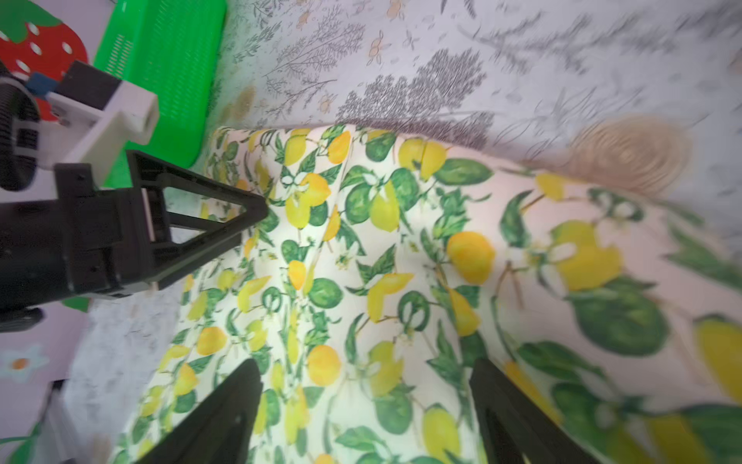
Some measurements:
Q: Which way, and how far, should the hand shift sideways to be centered on the basket seen at 158,49? Report lengths in millimeters. Use signs: + is right.
A: -259
Q: If the jaws kept going straight ahead, would they pass within 15 millimeters of the cloth seen at 423,256?
A: no
Q: how far forward along the gripper's axis is the basket seen at 158,49 relative to the finger tips
Report lengths in millimeters.
A: 312
Q: Tell me whether the basket seen at 158,49 is above or below the gripper axis in the wrist view, and how far. Report lengths in millimeters. Use signs: + is up.
A: 128
Q: How far forward along the gripper's pointing direction does the cloth seen at 423,256 sit relative to the gripper's fingertips? Report lengths in millimeters.
A: 48
